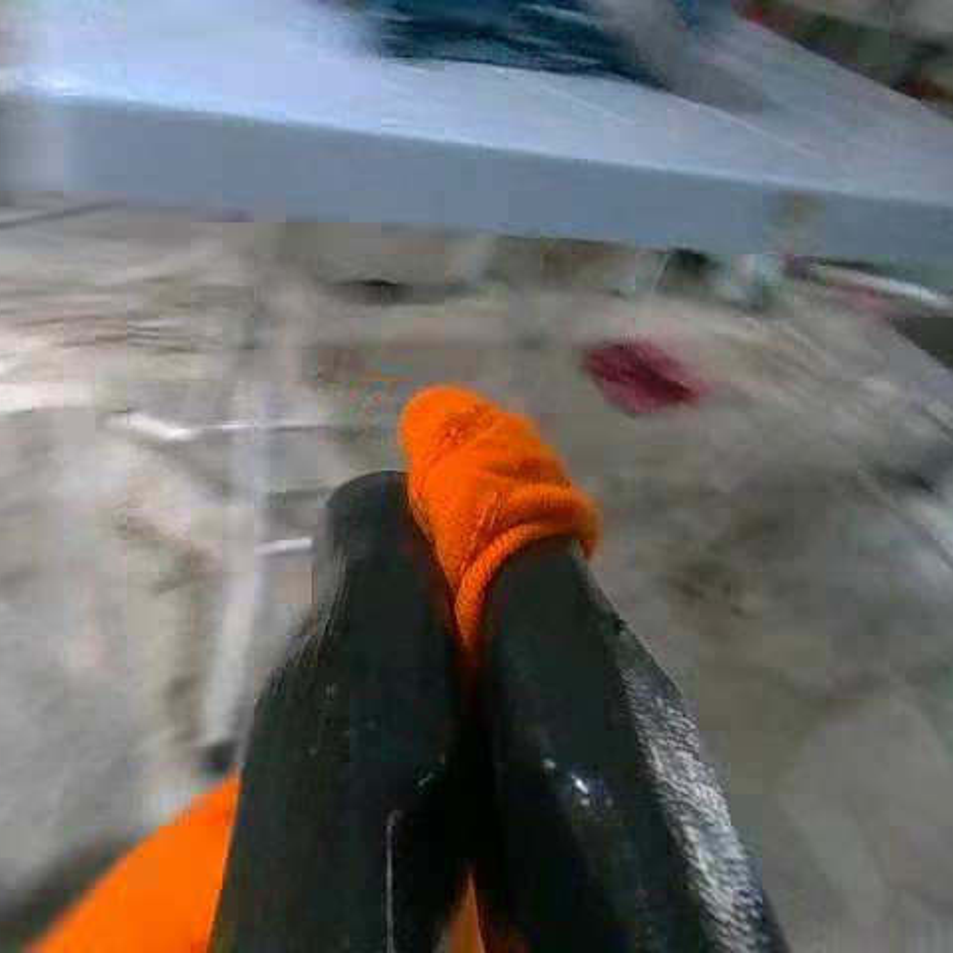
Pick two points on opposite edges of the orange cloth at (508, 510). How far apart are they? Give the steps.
True size ≈ 1.5 cm
Opposite edges: (427, 538), (578, 488)
Size in the image = √((578 - 427)² + (538 - 488)²) = 159 px
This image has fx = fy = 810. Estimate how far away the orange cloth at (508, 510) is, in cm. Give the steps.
Depth = focal length · true size / size in the image = 810 · 1.5 / 159 = 7.6 cm
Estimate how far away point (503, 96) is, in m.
0.461
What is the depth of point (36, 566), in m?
1.047
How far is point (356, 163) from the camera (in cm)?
37.9
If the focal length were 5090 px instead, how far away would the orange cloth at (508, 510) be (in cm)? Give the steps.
Depth = focal length · true size / size in the image = 5090 · 1.5 / 159 = 48.0 cm
